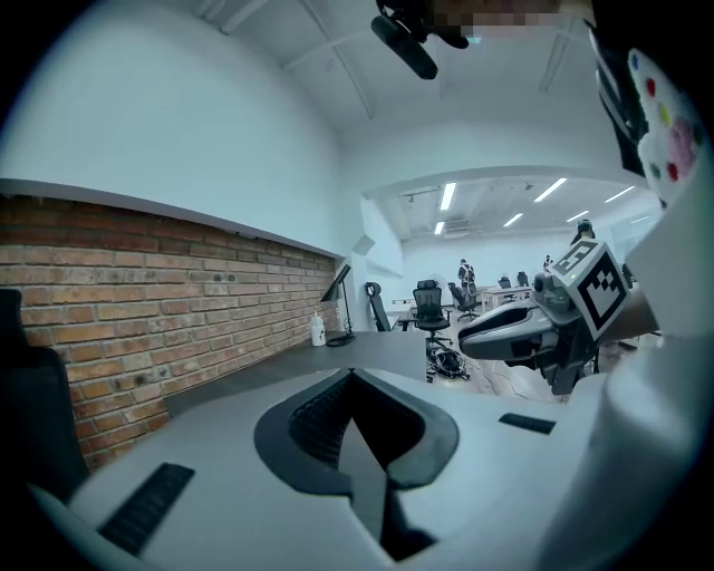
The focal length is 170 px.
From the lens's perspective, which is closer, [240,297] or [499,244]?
[240,297]

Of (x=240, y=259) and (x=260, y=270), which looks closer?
(x=240, y=259)

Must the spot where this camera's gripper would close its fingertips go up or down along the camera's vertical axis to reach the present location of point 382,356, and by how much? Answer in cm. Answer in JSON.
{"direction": "down", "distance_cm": 30.9}

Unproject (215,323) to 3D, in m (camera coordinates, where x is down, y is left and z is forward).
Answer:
(0.174, 0.633, 0.618)

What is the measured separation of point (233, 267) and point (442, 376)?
2266 mm

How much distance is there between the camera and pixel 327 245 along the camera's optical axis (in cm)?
136.4

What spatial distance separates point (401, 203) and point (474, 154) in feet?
9.208

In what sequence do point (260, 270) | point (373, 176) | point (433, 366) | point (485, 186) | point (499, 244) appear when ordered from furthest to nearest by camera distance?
point (499, 244)
point (485, 186)
point (433, 366)
point (373, 176)
point (260, 270)

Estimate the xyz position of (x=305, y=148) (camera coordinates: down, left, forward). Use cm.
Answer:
(-112.9, 41.8, 112.3)

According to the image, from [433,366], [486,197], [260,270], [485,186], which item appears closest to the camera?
[260,270]

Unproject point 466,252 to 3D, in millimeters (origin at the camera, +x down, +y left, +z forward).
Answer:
(-1080, -3624, 4845)

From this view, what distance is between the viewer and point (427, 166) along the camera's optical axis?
1.424 m

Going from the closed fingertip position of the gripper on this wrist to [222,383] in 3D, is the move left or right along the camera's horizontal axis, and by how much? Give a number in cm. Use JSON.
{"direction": "left", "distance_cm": 57.0}

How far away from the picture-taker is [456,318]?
4176 millimetres

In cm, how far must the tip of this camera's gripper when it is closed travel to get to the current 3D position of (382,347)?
90.0

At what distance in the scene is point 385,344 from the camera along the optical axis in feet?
3.261

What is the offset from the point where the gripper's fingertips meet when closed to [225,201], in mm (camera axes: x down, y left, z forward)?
(-420, 571, 464)

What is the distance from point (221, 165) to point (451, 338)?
3.725 meters

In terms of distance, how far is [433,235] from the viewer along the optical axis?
16.956 feet

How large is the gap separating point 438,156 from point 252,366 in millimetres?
2320

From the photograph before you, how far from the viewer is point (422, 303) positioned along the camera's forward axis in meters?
2.929

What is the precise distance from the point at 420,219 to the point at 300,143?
4635 millimetres

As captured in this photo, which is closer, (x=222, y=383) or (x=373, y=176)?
(x=222, y=383)

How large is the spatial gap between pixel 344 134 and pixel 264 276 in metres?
2.141

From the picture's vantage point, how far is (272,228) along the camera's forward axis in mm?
832

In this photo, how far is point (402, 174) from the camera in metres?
1.522

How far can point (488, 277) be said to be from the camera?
4.610 meters
